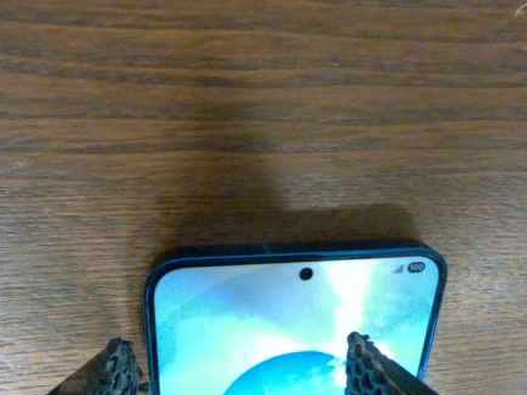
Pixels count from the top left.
Operator: Vertical misalignment, gripper frame, to the phone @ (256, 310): how much and which way? Measure in millimetres.
Robot: up by 9 millimetres
Operator: What lateral offset separates the phone from the gripper's fingertips? Measure in millimetres.
Robot: right by 4 millimetres
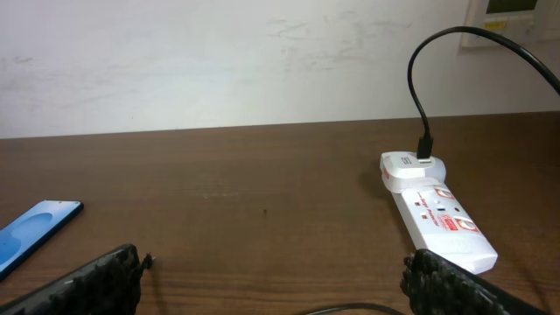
Operator: What lateral offset separates the phone @ (28, 232) from the gripper's fingertips?
[A] right by 319 millimetres
[B] left by 319 millimetres
Robot: B
